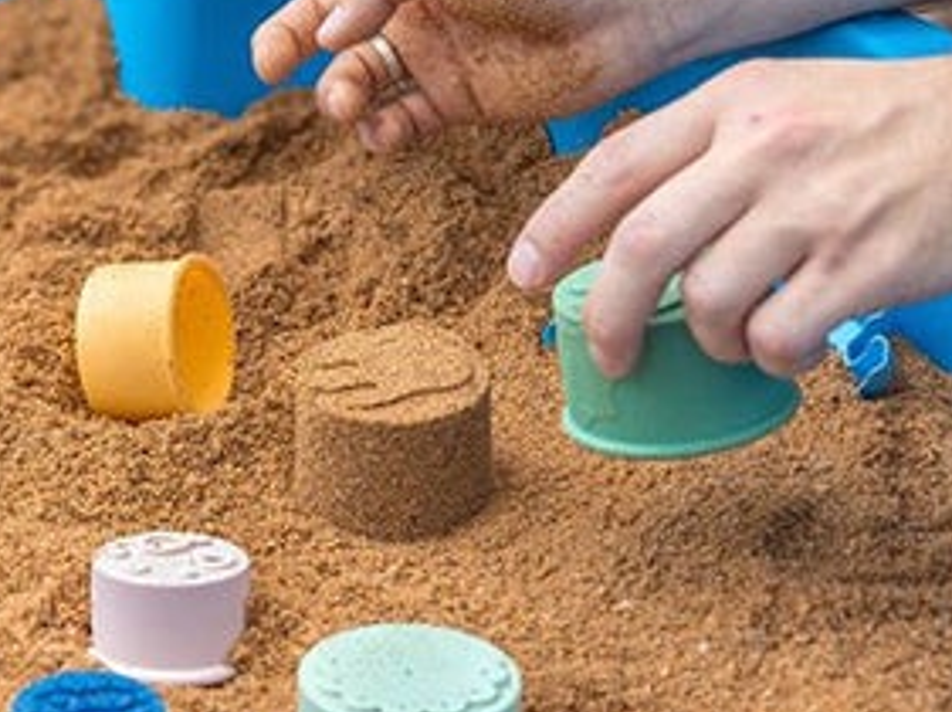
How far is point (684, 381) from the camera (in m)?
1.609
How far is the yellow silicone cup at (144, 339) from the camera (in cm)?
173.0
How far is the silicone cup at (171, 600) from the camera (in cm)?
147.4
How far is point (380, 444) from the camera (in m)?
1.612
